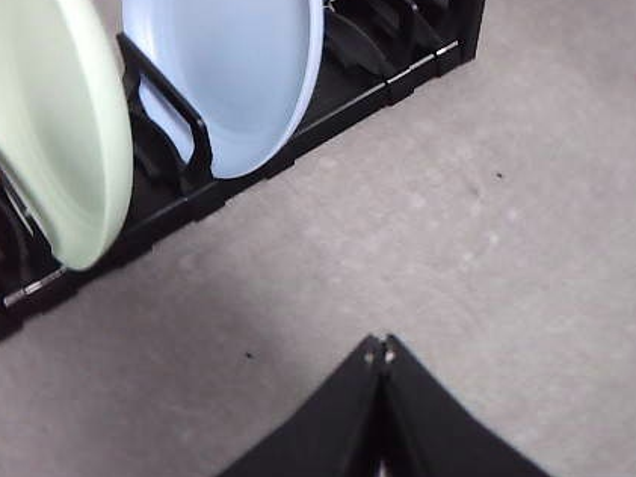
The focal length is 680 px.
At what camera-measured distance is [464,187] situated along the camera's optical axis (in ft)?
1.55

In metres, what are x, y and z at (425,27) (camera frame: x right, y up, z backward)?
(0.083, 0.163, -0.522)

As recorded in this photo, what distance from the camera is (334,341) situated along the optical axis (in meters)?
0.42

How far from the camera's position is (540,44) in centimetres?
55.0

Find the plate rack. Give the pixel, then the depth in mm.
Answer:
[407, 0], 475 mm

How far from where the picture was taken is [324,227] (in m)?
0.47

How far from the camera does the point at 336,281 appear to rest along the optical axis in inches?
17.32

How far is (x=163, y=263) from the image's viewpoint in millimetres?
459

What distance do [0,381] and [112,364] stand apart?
6.3cm

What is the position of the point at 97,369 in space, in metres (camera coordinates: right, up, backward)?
(-0.129, -0.077, -0.422)

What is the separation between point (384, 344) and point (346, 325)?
293mm

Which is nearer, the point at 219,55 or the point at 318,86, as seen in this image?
the point at 219,55

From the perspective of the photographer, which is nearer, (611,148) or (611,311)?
(611,311)

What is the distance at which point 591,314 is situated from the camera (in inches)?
16.35

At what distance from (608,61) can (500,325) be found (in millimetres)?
261

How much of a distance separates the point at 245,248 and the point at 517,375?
0.19 meters

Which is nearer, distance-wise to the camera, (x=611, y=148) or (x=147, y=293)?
(x=147, y=293)

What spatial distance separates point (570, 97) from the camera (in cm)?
51.5
